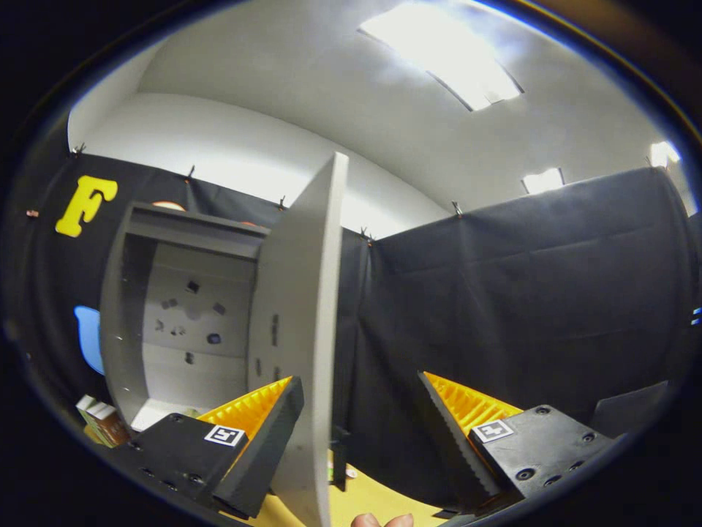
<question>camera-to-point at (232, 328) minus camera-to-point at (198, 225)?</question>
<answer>0.295 m</answer>
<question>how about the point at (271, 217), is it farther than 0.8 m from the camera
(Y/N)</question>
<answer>Y</answer>
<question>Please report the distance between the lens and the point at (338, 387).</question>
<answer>1.192 m</answer>
